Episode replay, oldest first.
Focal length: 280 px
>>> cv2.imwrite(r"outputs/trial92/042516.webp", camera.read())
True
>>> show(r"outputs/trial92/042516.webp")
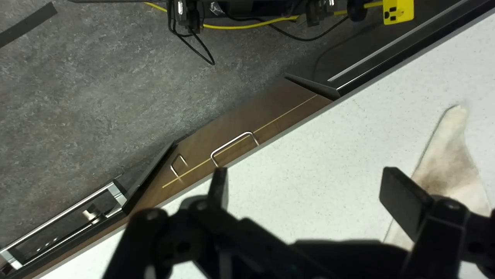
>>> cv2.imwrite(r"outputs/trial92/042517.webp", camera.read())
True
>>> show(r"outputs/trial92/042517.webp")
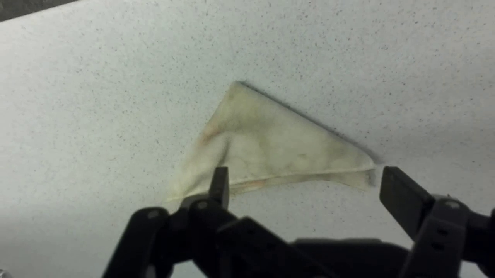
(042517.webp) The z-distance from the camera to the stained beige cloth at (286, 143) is 351 mm.
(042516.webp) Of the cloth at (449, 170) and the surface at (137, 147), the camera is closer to the cloth at (449, 170).
